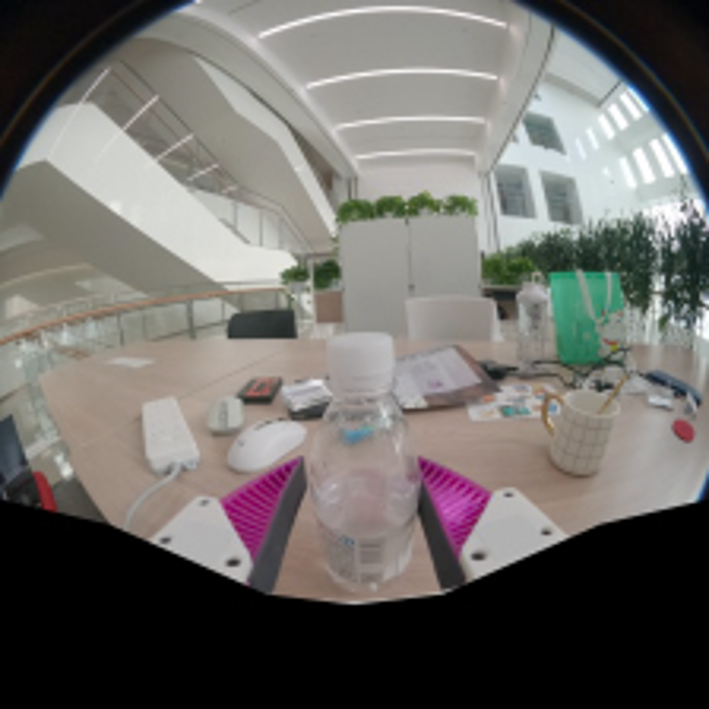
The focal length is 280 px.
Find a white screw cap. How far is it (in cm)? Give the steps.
Position in the image: (362, 362)
Endpoints: (331, 366), (394, 361)
Apparent size = sqrt((394 - 331)**2 + (366 - 361)**2) = 63 px
True size ~ 2.8 cm
Depth = focal length * true size / apparent size = 280 * 2.8 / 63 = 12.4 cm
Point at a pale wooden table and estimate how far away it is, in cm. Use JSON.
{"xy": [128, 387], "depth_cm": 59.5}
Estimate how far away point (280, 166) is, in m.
4.455
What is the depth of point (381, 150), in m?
5.841
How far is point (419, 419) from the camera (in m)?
0.416
